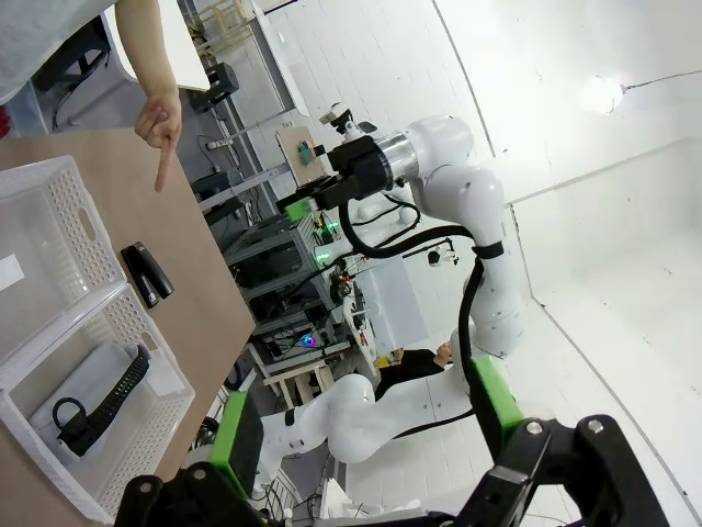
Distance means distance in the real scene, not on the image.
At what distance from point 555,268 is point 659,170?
1.88 meters

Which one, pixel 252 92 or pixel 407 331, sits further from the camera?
pixel 252 92

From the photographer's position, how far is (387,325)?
107.90 inches

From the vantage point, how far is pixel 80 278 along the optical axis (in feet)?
1.67

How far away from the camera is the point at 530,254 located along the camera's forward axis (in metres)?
4.33

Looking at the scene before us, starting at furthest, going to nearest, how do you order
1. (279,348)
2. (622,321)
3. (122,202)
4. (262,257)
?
(622,321) → (279,348) → (262,257) → (122,202)

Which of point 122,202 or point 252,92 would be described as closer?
point 122,202

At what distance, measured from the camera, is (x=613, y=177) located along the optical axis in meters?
3.84

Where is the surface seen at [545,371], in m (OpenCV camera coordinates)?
(1.822, 0.962, 3.387)

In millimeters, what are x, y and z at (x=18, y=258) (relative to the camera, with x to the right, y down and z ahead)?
(-445, -15, 396)

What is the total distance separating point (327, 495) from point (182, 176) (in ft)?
3.42

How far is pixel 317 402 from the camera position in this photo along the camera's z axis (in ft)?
3.00

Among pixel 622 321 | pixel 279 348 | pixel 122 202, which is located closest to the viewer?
pixel 122 202

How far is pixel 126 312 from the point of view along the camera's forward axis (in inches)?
21.34

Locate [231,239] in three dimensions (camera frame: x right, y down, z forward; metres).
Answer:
(-0.932, -0.230, 2.979)

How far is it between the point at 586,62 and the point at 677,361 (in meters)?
3.12

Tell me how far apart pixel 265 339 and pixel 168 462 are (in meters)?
2.41

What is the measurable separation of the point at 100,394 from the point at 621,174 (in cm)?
499.8

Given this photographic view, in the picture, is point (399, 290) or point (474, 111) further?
point (474, 111)

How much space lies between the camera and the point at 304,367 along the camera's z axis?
287.9cm

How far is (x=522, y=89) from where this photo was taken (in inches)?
139.88

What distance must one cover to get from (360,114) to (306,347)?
7.677 feet

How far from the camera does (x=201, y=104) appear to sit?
10.432 feet
